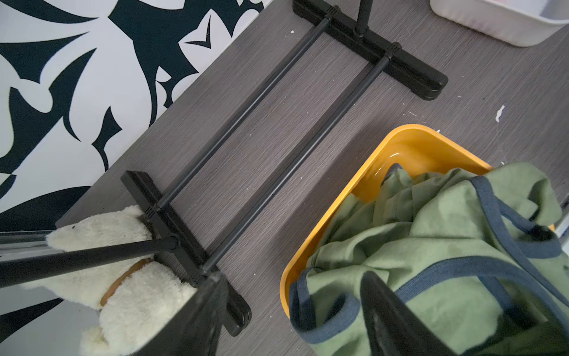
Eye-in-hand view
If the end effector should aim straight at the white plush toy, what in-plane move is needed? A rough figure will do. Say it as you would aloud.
Left: twenty-five centimetres, then down: twenty-three centimetres.
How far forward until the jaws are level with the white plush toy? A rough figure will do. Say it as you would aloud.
Fifteen centimetres.
